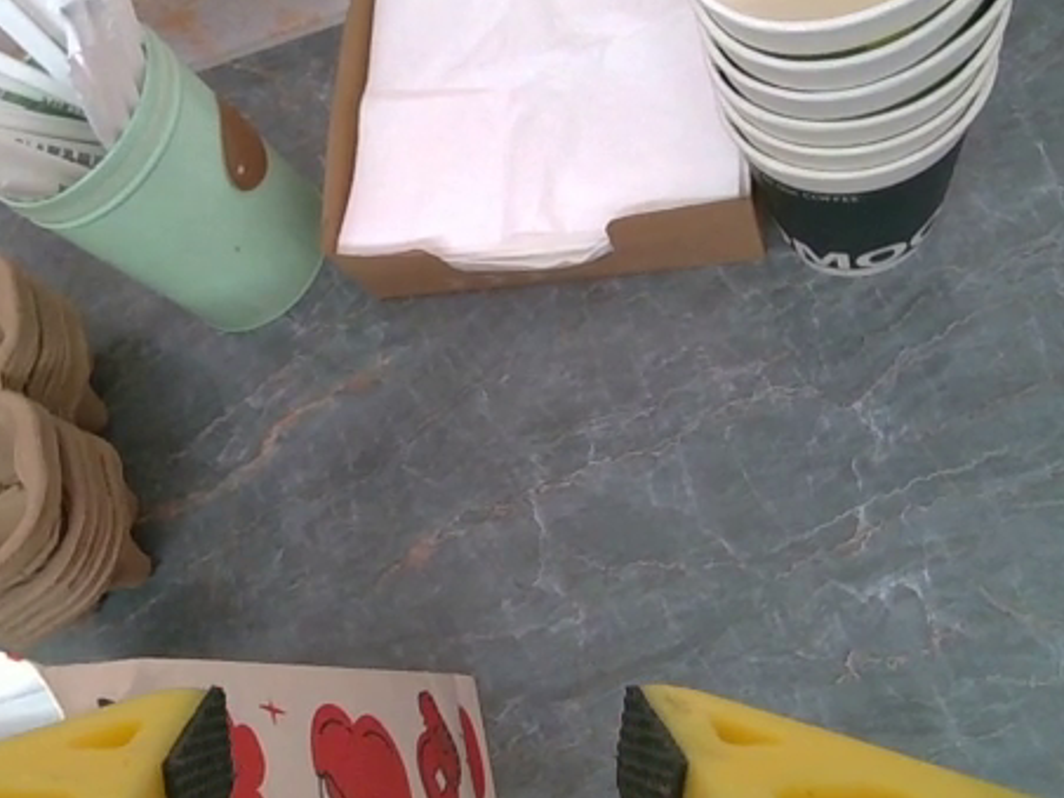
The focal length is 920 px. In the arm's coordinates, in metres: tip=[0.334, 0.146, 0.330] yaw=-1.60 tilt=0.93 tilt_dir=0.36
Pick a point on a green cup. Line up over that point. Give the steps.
Green cup: at (187, 205)
Spot straight below the gripper: (785, 744)
Offset right in the picture ~ -0.227 m
Offset up in the picture ~ 0.241 m
Picture right, in the arm's axes = (cos(yaw), sin(yaw)) = (cos(-1.60), sin(-1.60)) = (-0.029, -1.000)
Picture up, in the arm's axes = (-sin(yaw), cos(yaw)) = (1.000, -0.029)
Move = offset right * picture right + offset up * picture up = -0.227 * (-0.029, -1.000) + 0.241 * (1.000, -0.029) = (0.248, 0.220) m
Goal = tip + move = (0.334, 0.146) + (0.248, 0.220) = (0.582, 0.366) m
Distance to move = sqrt(0.248**2 + 0.220**2) = 0.332 m
Lined up already (within 0.02 m)? 0.332 >= 0.02, so no
